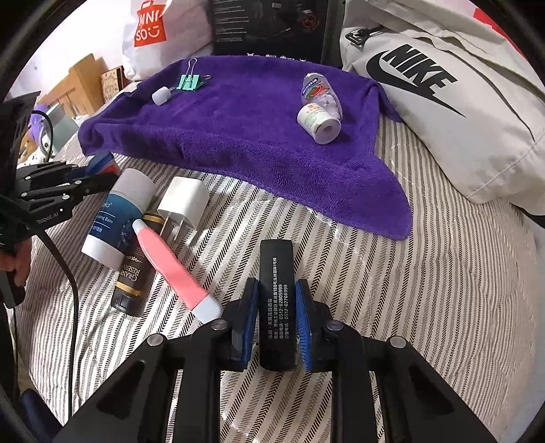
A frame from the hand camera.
The straight-line distance between the surface at 215,130 and the surface at 324,368 is 21 centimeters.
Measured in 3D, the distance from the surface at 332,257 to the surface at 411,144 is 18 centimeters.
From the camera's viewpoint, the farther of the surface at 215,130 and the surface at 222,270 is the surface at 215,130.
The camera is separated from the surface at 411,144 by 20 centimeters.
In camera coordinates, the surface at 338,273 has a depth of 13 centimeters.
Taking depth into account, the surface at 338,273 and the surface at 222,270 are 7 centimeters apart.
In terms of distance to the camera, between the surface at 175,261 and the surface at 332,257 the larger belongs to the surface at 332,257.
As far as I can tell, the surface at 324,368 is 6 centimeters from the camera.
